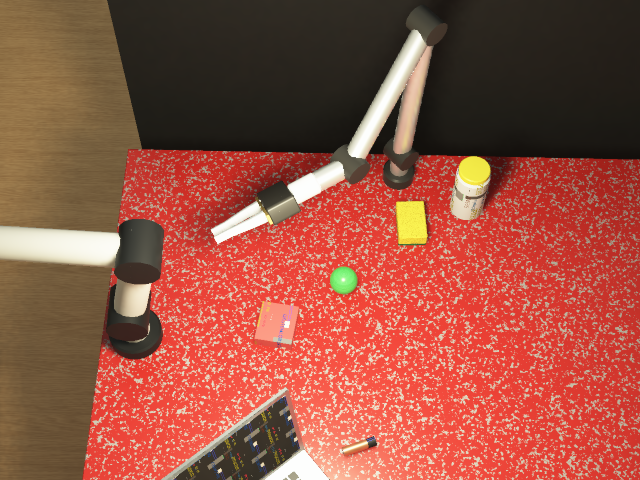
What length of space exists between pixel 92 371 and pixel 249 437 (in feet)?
3.896

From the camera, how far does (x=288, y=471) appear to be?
1968 mm

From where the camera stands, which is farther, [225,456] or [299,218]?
[299,218]

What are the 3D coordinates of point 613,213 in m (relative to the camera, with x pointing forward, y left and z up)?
(2.277, -0.630, 0.057)

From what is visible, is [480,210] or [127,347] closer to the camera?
[127,347]

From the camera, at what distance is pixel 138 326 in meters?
1.985

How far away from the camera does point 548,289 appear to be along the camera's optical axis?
7.155 ft

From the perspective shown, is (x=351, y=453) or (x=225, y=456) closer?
(x=225, y=456)

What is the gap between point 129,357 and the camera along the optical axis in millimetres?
2084

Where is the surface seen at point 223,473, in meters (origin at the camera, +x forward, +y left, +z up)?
(1.850, 0.168, -0.407)

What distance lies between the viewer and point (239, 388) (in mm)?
2065

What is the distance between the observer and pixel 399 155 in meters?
2.213

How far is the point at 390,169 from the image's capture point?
2.283 metres

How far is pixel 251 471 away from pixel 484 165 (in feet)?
2.530

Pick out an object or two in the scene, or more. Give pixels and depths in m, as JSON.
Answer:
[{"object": "sponge", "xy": [411, 223], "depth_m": 2.222}, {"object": "box", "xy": [276, 325], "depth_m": 2.104}]

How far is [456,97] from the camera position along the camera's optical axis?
7.863 ft

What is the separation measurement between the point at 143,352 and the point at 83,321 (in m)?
0.973

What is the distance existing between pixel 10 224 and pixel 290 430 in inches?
61.45
